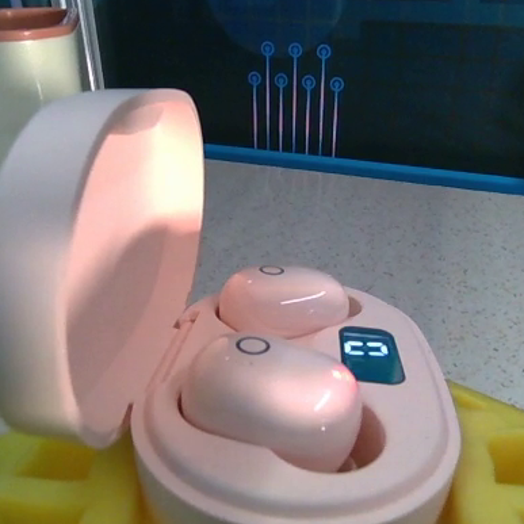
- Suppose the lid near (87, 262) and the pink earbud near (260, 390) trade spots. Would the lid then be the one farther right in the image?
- yes
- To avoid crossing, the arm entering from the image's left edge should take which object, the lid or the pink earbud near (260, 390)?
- the lid
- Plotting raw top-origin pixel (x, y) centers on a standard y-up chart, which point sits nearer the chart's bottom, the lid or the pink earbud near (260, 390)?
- the lid
